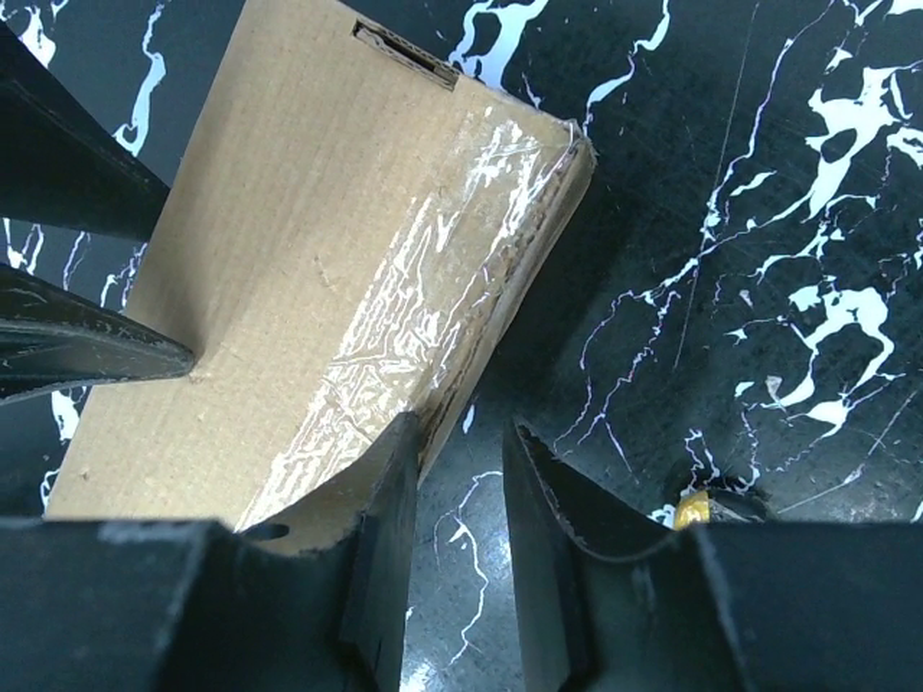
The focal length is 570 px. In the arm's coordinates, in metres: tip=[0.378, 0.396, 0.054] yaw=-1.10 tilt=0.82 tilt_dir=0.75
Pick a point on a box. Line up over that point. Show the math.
Box: at (369, 205)
Where the gripper would land: (460, 425)
Error right in the image ≈ -0.020 m
Error up in the image ≈ 0.056 m
Image right, in the arm's axes = (cos(yaw), sin(yaw)) = (cos(-1.10), sin(-1.10)) = (0.454, -0.891)
Image up, in the arm's axes = (-sin(yaw), cos(yaw)) = (0.891, 0.454)
Move = error right × image right + error up × image up = -0.020 × (0.454, -0.891) + 0.056 × (0.891, 0.454) = (0.041, 0.043) m
New position = tip + move = (0.378, 0.396) + (0.041, 0.043) = (0.419, 0.439) m
Distance to move = √(0.041² + 0.043²) = 0.059 m
Lined up to begin with (within 0.02 m)? 0.059 ≥ 0.02, so no
